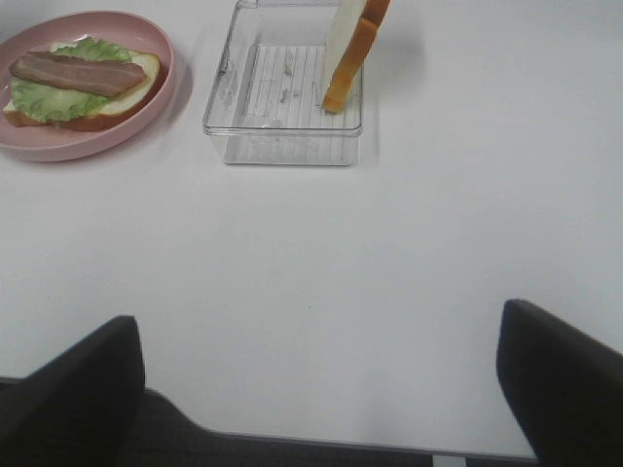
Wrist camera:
Q: Guess how far the surface at x=355, y=196 is from the lens.
A: 39.9 centimeters
Q: the surface at x=549, y=261 further from lens than the surface at x=573, y=64
(Y/N)
A: N
Q: What's the z-distance of the surface at x=218, y=433 from the camera?
A: 30.2 centimeters
Q: Roughly how far is the surface at x=355, y=196 from the surface at x=218, y=433 in the actual scene?
A: 20.2 centimeters
